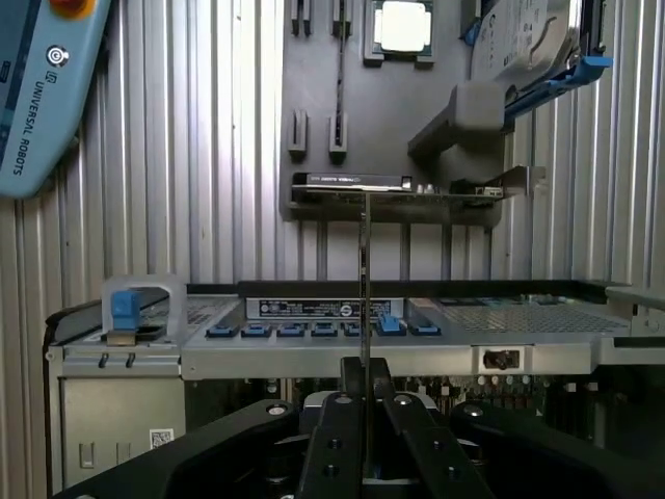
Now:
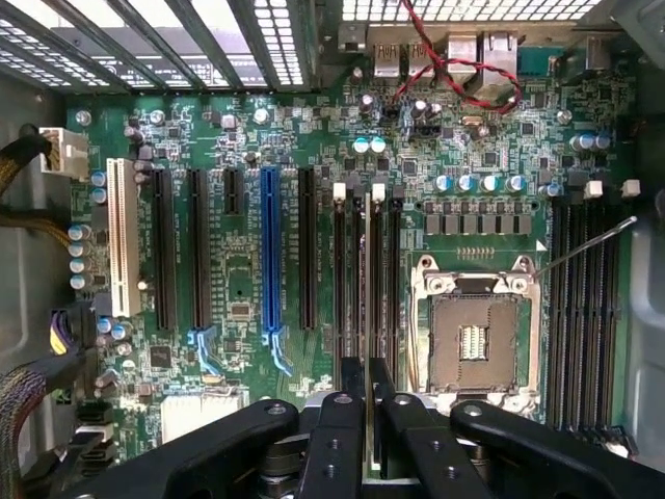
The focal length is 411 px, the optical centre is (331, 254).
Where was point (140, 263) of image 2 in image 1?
hidden
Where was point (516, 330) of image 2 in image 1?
hidden
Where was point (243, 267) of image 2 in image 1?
hidden
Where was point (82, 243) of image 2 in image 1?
hidden
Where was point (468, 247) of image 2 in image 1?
hidden
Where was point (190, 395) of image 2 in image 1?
out of view
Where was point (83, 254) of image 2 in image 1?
hidden
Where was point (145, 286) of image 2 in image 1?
hidden
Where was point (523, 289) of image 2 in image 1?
hidden
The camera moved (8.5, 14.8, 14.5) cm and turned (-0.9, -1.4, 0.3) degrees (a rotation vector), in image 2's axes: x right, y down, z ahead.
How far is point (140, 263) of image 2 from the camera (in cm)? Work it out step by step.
Match in image 1: hidden, so can't triangulate
Depth ~ 23.4 cm
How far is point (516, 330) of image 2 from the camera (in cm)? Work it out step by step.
Match in image 1: hidden, so can't triangulate
Depth ~ 23.6 cm
